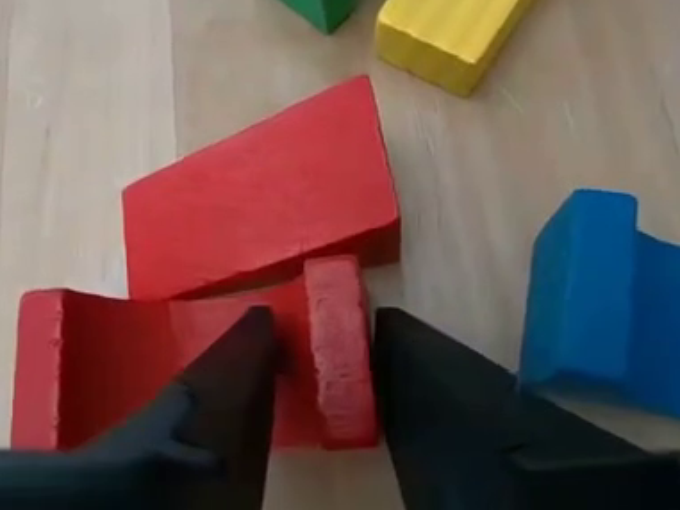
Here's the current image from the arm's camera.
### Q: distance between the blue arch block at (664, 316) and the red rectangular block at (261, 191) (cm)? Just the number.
7.3

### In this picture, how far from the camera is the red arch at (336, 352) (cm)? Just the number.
8.9

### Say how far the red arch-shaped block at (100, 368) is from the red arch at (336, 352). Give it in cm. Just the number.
4.3

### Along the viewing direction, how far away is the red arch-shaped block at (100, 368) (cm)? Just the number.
9.9

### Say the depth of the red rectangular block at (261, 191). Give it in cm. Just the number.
11.0

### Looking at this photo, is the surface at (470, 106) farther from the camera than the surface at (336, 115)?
Yes.

